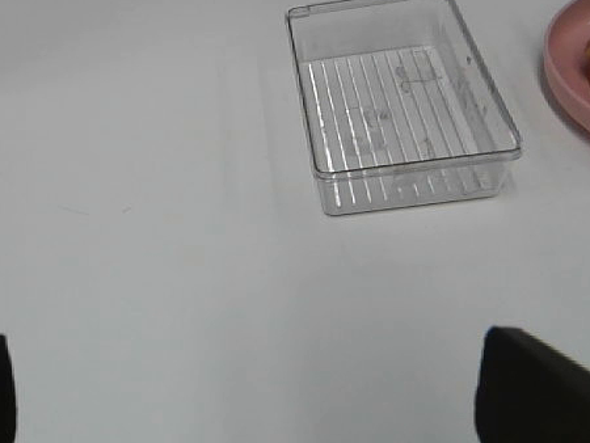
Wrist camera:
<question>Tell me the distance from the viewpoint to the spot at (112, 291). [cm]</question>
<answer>Somewhere near 42.2cm.</answer>
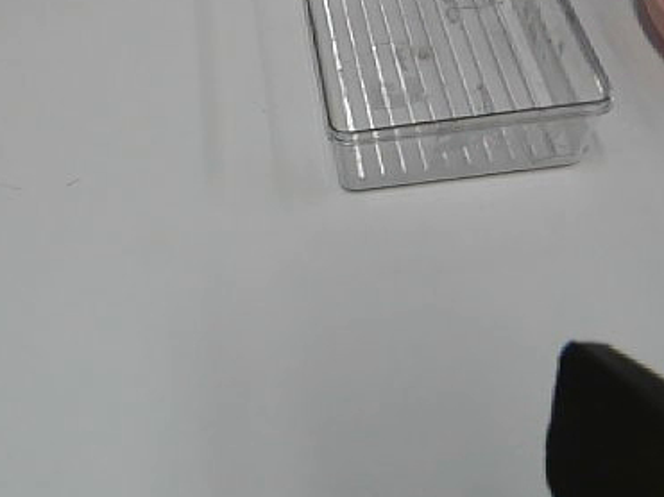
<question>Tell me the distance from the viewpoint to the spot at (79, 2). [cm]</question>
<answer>Somewhere near 54.7cm.</answer>
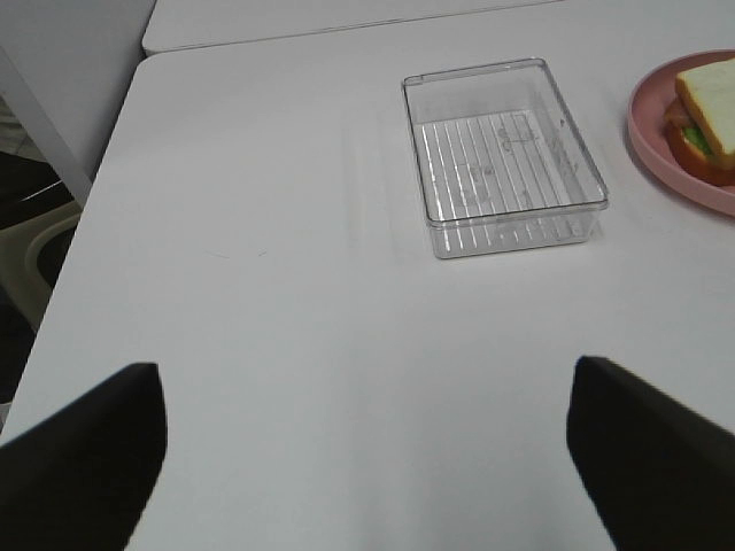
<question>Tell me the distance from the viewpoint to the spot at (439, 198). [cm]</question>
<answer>Somewhere near 49.5cm.</answer>
